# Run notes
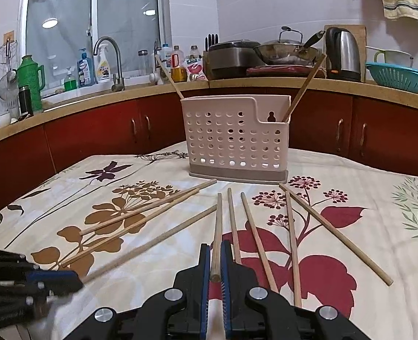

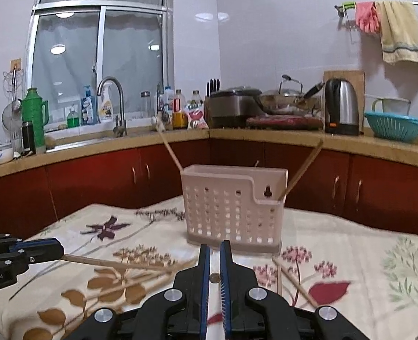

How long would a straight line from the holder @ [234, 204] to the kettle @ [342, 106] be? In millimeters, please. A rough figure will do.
about 647 mm
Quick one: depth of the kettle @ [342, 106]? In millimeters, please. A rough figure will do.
about 715 mm
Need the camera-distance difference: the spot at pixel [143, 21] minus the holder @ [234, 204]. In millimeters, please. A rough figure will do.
about 1181 mm
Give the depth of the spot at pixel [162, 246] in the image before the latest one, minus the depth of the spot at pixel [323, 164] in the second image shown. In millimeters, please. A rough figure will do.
-415 mm
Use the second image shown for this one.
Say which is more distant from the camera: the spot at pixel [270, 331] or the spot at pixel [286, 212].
the spot at pixel [286, 212]
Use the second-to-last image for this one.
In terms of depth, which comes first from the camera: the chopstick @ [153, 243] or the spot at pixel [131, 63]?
the chopstick @ [153, 243]
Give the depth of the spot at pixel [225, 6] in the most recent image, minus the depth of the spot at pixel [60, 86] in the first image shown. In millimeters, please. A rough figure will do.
454 mm
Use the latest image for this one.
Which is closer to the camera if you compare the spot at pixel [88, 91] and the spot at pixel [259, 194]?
the spot at pixel [259, 194]
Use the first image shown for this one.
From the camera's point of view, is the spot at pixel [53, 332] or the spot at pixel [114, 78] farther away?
the spot at pixel [114, 78]
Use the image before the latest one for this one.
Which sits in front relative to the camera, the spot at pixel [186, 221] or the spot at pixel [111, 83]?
the spot at pixel [186, 221]
